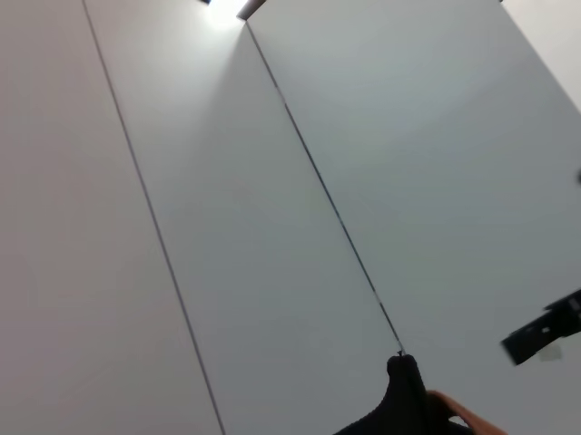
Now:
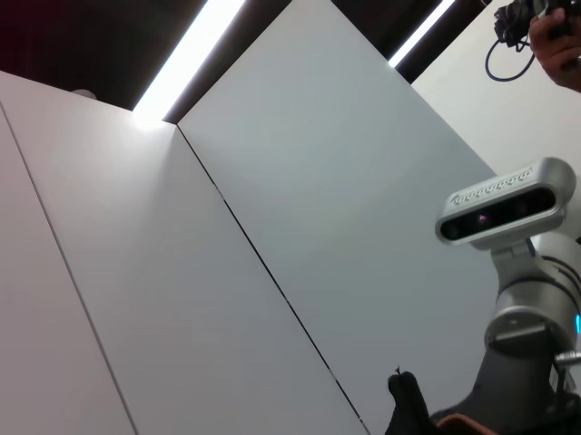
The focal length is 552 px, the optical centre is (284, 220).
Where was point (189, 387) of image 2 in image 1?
[235, 273]
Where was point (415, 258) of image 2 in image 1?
[471, 180]
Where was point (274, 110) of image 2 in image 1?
[347, 12]
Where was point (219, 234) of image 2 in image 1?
[277, 137]
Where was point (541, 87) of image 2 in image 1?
out of view
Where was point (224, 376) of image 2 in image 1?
[268, 269]
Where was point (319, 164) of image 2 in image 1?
[386, 74]
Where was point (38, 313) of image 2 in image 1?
[103, 187]
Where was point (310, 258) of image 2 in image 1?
[365, 170]
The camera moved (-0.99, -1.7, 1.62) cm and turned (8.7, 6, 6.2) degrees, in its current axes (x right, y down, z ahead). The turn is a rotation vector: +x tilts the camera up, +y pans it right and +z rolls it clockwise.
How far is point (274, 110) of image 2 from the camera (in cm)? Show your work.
Match in image 1: (347, 12)
Lens distortion: small
Without the rotation = (347, 12) rotated by (-8.7, -6, -6.2) degrees = (270, 102)
Shift in y = 102 − 110 = -8 px, too small to triangulate
Depth by eye ≈ 107.9 cm
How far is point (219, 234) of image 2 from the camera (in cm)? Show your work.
Match in image 1: (277, 137)
Lens distortion: small
Without the rotation = (277, 137) rotated by (-8.7, -6, -6.2) degrees = (215, 225)
Shift in y = 225 − 234 = -9 px, too small to triangulate
Depth by eye ≈ 100.0 cm
